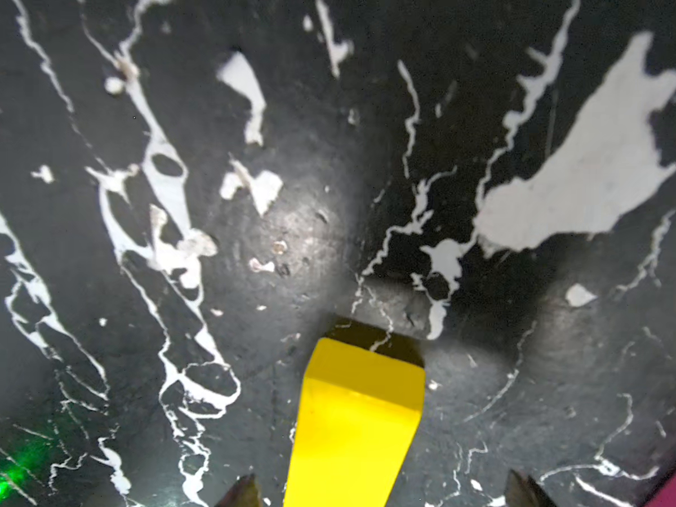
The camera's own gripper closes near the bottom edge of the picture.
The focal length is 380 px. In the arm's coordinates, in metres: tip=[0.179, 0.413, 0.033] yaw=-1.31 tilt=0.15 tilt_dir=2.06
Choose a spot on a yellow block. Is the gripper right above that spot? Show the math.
Yellow block: pixel (355, 438)
Spot straight below the gripper: (393, 467)
Gap right in the picture ≈ -0.009 m
Gap up in the picture ≈ 0.009 m
Picture right, in the arm's axes = (cos(yaw), sin(yaw)) = (cos(-1.31), sin(-1.31)) = (0.258, -0.966)
Picture up, in the arm's axes = (-sin(yaw), cos(yaw)) = (0.966, 0.258)
Move = gap right · picture right + gap up · picture up = -0.009 · (0.258, -0.966) + 0.009 · (0.966, 0.258) = (0.006, 0.011) m
New position = tip + move = (0.179, 0.413) + (0.006, 0.011) = (0.185, 0.424) m
Distance to move = √(0.006² + 0.011²) = 0.013 m
Lined up (within 0.02 m)? 0.013 < 0.02, so yes
